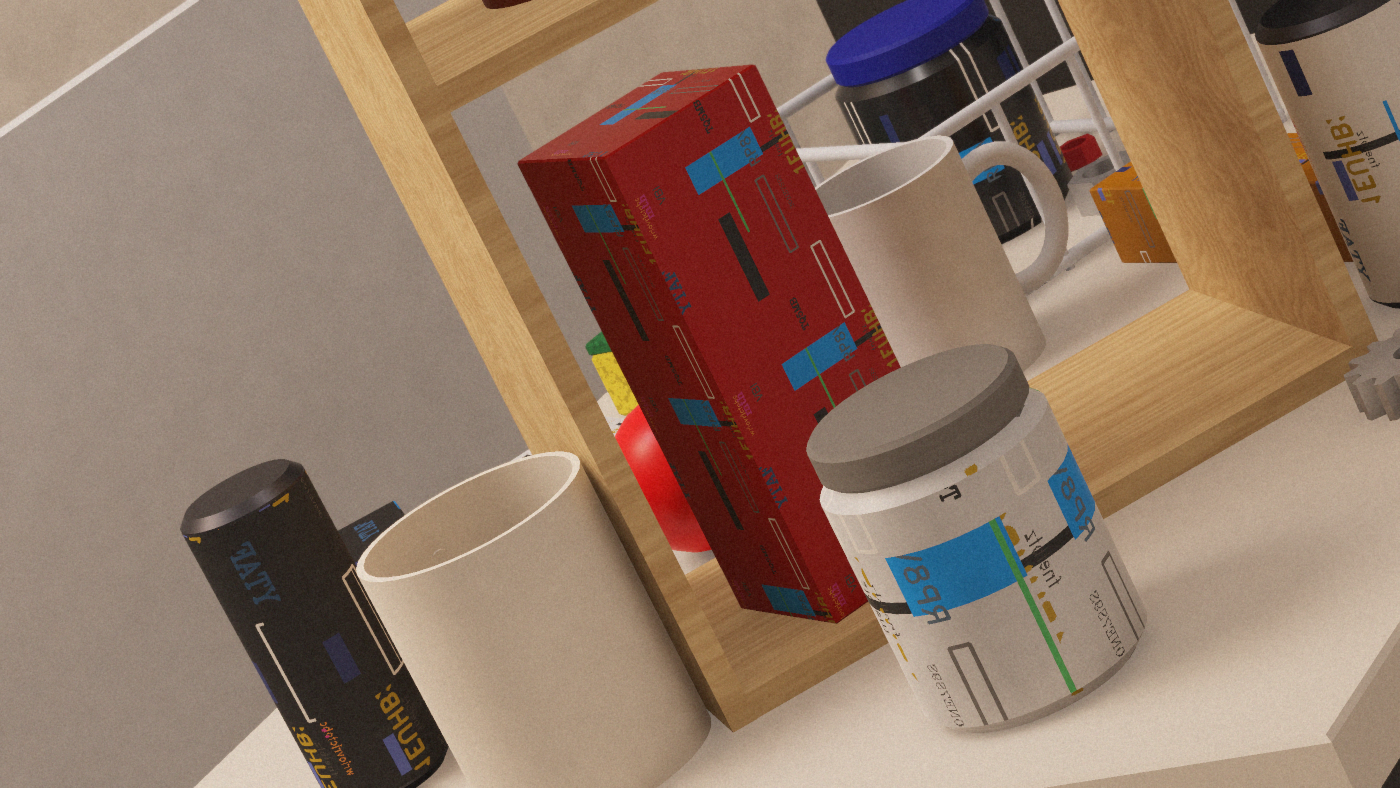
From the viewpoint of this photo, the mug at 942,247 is 1.59 m away.
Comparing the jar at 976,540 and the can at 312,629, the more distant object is the can.
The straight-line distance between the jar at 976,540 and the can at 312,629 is 0.32 m.
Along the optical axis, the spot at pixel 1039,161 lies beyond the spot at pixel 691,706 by 0.24 m.
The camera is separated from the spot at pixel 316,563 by 1.46 m.
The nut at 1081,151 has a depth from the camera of 1.85 m.
